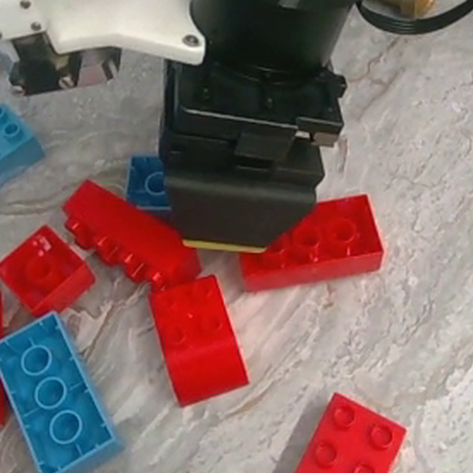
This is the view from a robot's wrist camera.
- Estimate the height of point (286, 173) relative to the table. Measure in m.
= 0.083
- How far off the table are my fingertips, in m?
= 0.203
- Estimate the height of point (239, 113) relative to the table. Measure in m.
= 0.116
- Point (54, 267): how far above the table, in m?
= 0.020
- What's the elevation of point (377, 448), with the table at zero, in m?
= 0.021
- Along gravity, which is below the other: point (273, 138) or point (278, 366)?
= point (278, 366)
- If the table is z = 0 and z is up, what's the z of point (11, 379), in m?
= 0.016
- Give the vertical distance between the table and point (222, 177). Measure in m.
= 0.085
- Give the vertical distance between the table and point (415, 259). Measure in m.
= 0.000
